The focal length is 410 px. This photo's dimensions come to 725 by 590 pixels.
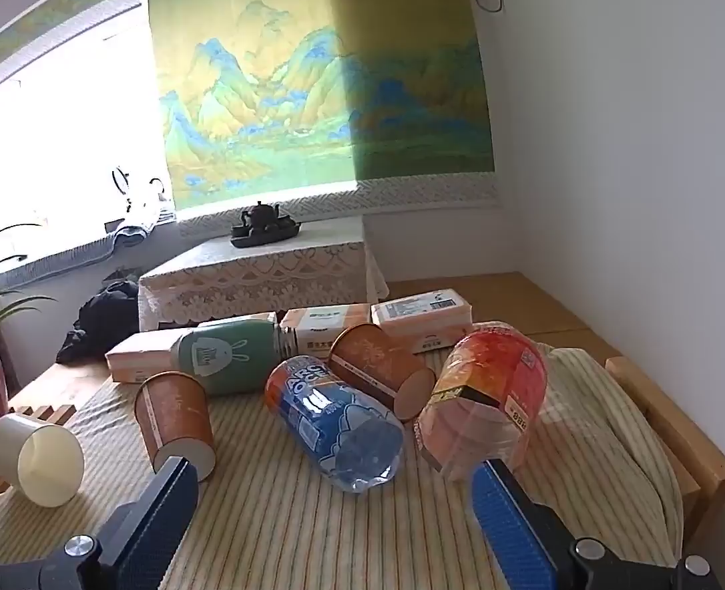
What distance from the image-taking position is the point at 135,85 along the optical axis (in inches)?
79.26

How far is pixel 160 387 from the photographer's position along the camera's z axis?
31.7cm

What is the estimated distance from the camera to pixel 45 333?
193.2 centimetres

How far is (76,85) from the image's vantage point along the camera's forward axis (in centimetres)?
196.6

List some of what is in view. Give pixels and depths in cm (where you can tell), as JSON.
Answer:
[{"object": "red-labelled clear tub", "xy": [485, 399]}, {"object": "green flask", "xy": [228, 358], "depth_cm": 39.7}, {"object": "blue plastic bottle", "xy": [338, 423], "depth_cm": 25.9}]

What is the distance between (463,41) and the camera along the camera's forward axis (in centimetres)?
155.2

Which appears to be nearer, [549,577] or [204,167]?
[549,577]

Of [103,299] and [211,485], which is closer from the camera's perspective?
[211,485]

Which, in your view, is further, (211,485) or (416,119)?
(416,119)

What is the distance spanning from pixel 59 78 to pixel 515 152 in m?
2.811

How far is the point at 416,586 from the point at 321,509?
9.3cm

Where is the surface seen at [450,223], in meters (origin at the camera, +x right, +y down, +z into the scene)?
(0.396, -0.325, 1.807)

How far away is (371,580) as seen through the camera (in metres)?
0.197

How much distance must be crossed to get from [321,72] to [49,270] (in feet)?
5.790

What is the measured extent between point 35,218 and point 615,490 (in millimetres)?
3283

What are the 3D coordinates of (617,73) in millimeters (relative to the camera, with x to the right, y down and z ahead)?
(690, -623, 841)

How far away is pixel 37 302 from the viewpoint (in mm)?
1873

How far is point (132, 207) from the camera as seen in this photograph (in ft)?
7.576
